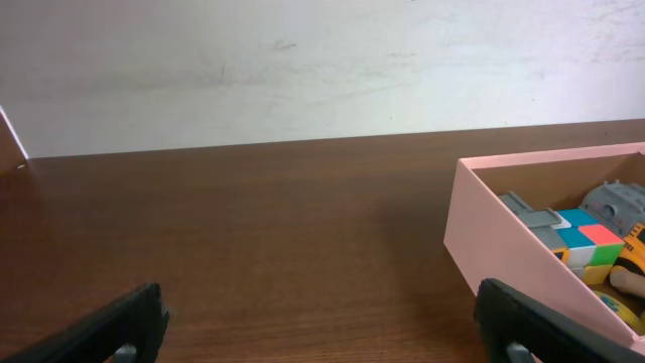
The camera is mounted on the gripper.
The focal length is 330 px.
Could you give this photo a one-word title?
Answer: Tabletop
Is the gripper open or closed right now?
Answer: The gripper is open, with its two fingers wide apart.
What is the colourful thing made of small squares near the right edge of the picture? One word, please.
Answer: Cube
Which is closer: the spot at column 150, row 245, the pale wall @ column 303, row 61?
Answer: spot at column 150, row 245
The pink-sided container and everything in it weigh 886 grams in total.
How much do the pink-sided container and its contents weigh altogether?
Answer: Together they weigh 886 grams.
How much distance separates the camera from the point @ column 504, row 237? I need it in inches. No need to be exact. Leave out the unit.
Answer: 10
